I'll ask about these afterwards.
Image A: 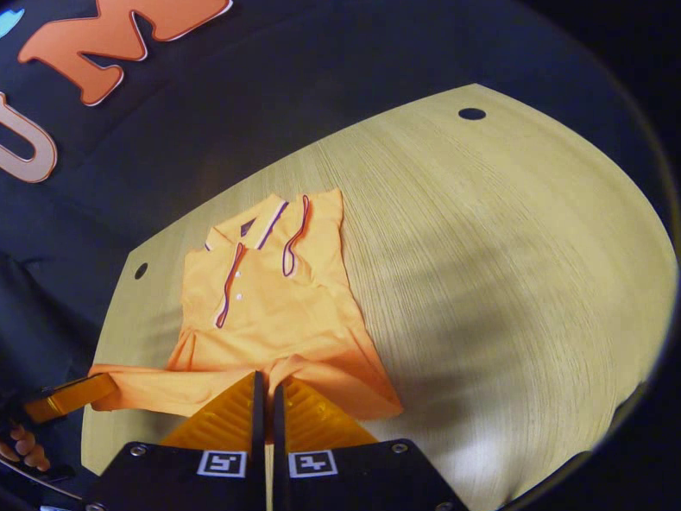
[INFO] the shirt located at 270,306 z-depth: 0.325 meters
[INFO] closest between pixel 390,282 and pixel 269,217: Pixel 390,282
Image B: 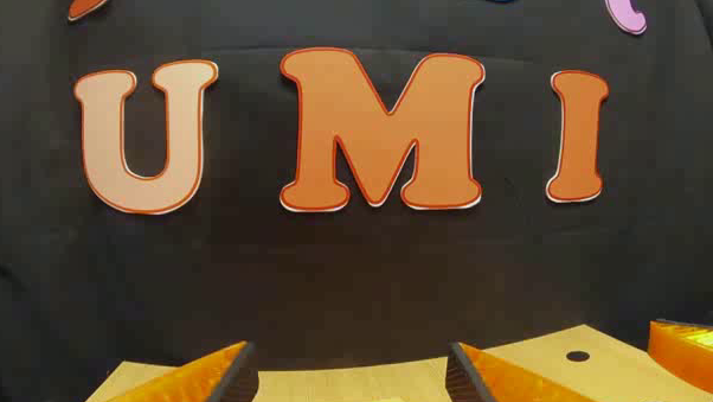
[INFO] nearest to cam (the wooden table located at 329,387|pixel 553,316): The wooden table located at 329,387
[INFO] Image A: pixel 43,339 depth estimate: 0.492 meters
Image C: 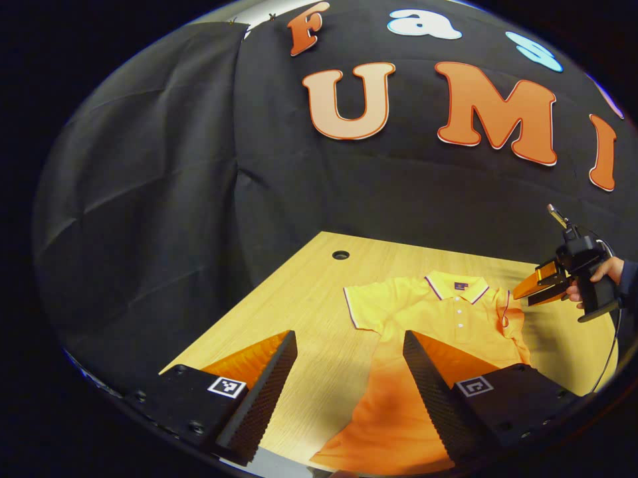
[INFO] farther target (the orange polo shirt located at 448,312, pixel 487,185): Pixel 487,185
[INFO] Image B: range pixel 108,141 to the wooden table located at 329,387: 0.725 meters
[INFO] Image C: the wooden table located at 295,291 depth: 0.553 meters
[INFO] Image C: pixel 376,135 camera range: 0.573 meters
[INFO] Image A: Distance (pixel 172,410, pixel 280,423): 0.163 meters
